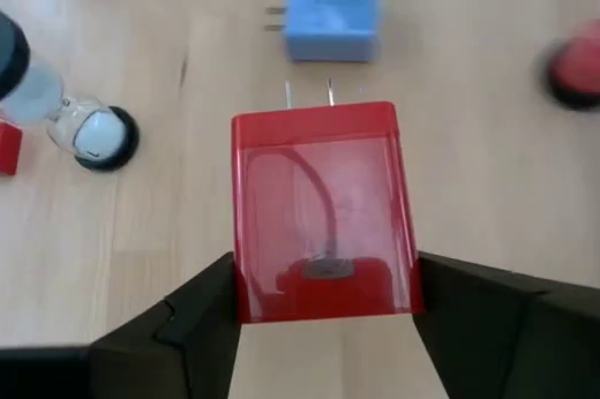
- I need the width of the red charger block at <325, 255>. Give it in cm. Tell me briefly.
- Side to side, the width of the red charger block at <325, 255> is about 4.3 centimeters.
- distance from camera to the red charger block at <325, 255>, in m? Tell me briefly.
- The red charger block at <325, 255> has a depth from the camera of 0.091 meters.
